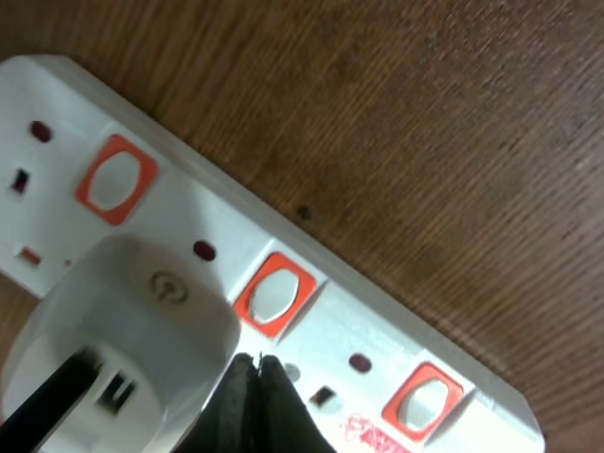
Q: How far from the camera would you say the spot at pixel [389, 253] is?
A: Approx. 13.3 centimetres
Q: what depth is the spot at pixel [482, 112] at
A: Approx. 11.5 centimetres
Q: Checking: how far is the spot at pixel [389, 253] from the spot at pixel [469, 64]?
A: Approx. 5.8 centimetres
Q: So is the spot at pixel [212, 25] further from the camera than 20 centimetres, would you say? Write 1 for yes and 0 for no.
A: 0
